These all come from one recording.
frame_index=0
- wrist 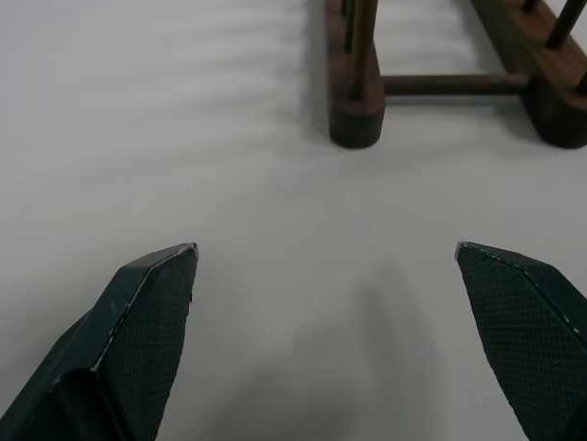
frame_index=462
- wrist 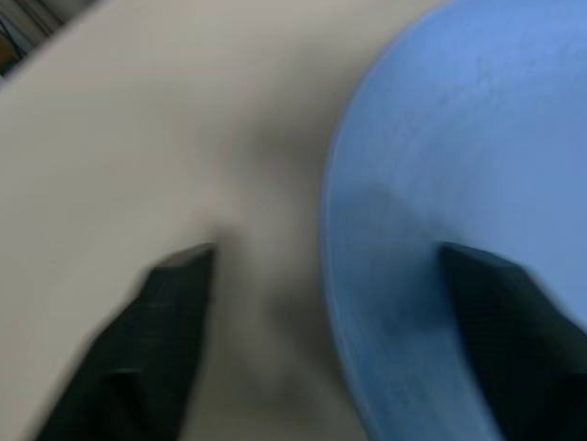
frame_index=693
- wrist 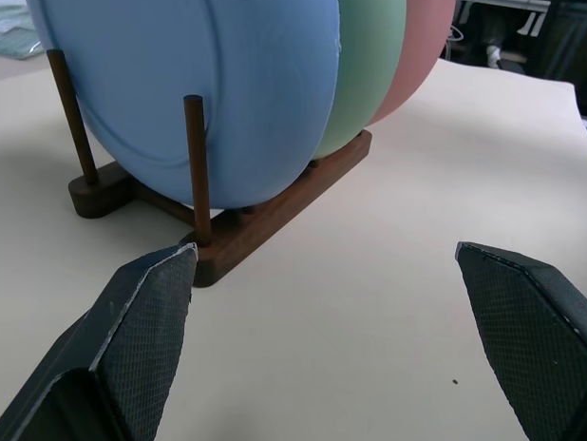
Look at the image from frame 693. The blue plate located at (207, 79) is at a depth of fifteen centimetres.
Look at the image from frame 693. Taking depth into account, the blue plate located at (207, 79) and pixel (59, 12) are ten centimetres apart.
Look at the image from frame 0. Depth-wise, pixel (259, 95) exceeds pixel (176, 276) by ten centimetres.
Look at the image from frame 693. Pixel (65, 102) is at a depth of twenty centimetres.
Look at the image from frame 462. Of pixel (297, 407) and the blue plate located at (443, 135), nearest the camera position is pixel (297, 407).
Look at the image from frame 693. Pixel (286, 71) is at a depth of fourteen centimetres.
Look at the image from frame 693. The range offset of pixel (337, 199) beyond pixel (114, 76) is ten centimetres.
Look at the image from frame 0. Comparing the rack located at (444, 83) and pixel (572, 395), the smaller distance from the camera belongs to pixel (572, 395).
